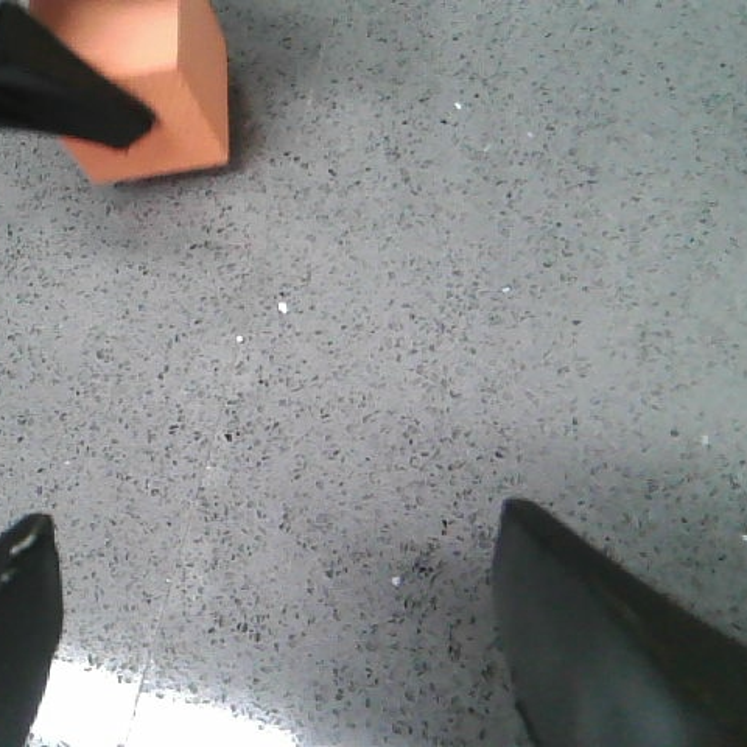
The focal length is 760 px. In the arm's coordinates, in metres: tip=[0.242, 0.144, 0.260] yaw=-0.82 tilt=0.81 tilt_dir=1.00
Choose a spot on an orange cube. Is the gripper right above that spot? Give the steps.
Orange cube: pixel (159, 47)
Where the gripper would land: (408, 637)
Error right in the picture ~ -0.062 m
Error up in the picture ~ 0.193 m
Picture right, in the arm's axes = (cos(yaw), sin(yaw)) = (cos(-0.82), sin(-0.82)) = (0.682, -0.731)
Picture up, in the arm's axes = (-sin(yaw), cos(yaw)) = (0.731, 0.682)
Move = error right * picture right + error up * picture up = -0.062 * (0.682, -0.731) + 0.193 * (0.731, 0.682) = (0.099, 0.177) m
Target = tip + move = (0.242, 0.144) + (0.099, 0.177) = (0.341, 0.321) m
Distance to move = sqrt(0.099**2 + 0.177**2) = 0.203 m
Lined up (within 0.02 m)? 0.203 >= 0.02, so no
